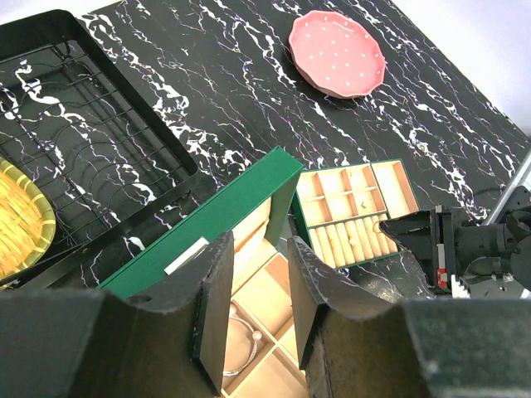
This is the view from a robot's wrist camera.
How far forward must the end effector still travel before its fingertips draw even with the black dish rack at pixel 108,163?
0.238 metres

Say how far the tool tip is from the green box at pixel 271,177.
0.108 metres

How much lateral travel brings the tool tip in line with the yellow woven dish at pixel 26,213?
0.260 metres left

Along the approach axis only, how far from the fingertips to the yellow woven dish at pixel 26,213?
0.133 metres

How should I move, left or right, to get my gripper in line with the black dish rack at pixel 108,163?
left

